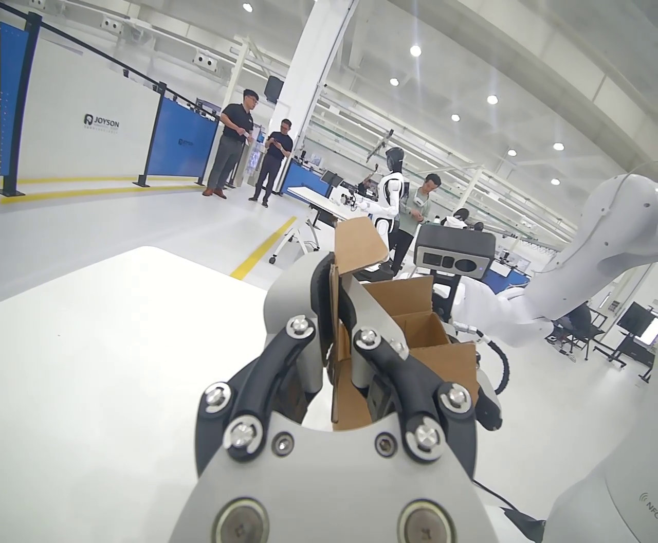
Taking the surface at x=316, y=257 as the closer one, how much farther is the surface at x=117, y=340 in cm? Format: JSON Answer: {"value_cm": 22.5}
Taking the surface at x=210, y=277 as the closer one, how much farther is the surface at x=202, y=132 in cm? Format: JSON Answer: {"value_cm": 267.6}
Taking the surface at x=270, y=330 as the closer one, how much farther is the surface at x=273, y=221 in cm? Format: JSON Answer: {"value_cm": 375.0}
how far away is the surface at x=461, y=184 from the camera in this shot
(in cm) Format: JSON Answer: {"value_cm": 526.7}
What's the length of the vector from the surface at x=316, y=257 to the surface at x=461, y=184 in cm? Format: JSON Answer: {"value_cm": 612.1}
